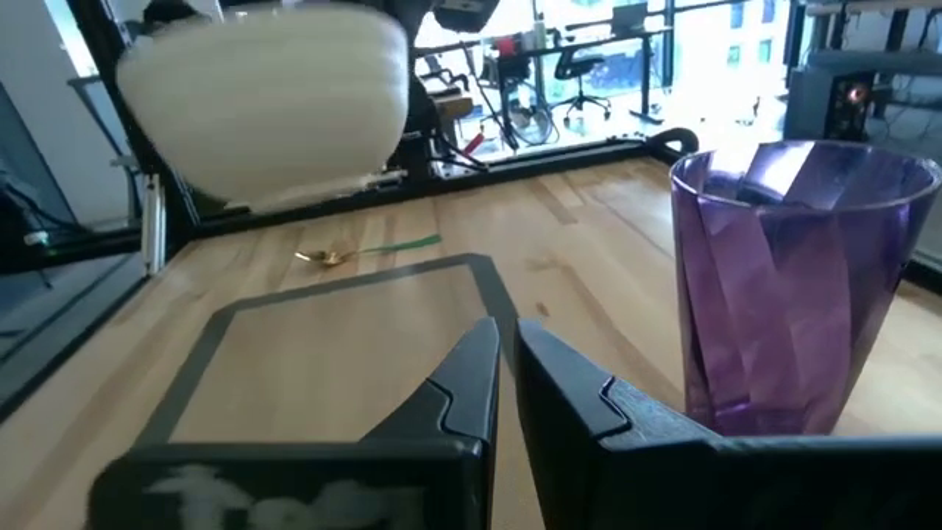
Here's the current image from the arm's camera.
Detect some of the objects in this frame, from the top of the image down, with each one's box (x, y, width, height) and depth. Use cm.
black desk: [497, 25, 174, 125]; 399.5 cm
black office chair: [553, 50, 58, 77]; 405.1 cm
purple plastic cup: [671, 141, 271, 295]; 16.4 cm
gold spoon: [294, 234, 148, 34]; 57.4 cm

